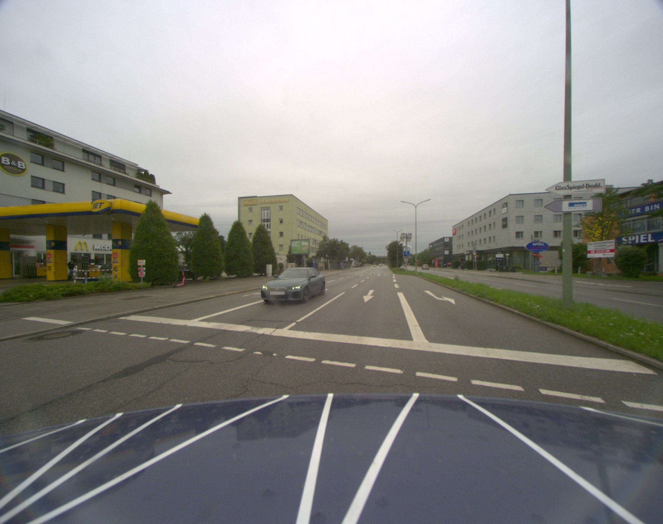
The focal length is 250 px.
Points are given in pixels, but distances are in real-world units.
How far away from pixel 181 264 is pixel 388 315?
49.8ft

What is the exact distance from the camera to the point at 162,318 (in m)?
8.32

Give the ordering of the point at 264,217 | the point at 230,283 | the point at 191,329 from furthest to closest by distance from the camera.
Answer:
the point at 264,217, the point at 230,283, the point at 191,329

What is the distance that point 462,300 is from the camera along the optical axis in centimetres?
1081

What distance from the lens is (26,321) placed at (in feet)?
24.5

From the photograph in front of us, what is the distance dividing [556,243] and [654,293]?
44176 mm

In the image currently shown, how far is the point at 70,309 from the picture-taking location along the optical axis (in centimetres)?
919

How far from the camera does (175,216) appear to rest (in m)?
20.1

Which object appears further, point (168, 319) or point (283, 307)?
point (283, 307)

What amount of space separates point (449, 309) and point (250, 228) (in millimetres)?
63899

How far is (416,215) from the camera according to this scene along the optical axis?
3574 cm

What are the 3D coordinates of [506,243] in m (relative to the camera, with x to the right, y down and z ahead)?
(36.45, -3.81, 52.73)

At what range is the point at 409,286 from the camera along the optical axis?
17.9m

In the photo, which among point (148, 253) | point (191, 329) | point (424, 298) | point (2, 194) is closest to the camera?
point (191, 329)

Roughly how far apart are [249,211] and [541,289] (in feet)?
207

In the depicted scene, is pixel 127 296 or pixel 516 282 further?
pixel 516 282

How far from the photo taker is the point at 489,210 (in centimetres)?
6161

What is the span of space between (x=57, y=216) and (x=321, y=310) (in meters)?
20.4

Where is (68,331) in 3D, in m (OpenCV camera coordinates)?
(-7.12, 1.87, 6.78)

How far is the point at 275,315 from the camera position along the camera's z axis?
28.4 feet

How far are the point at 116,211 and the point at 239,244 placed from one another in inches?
400

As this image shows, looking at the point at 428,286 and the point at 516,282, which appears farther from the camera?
the point at 516,282

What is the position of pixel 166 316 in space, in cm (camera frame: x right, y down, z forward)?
(-576, 190, 876)
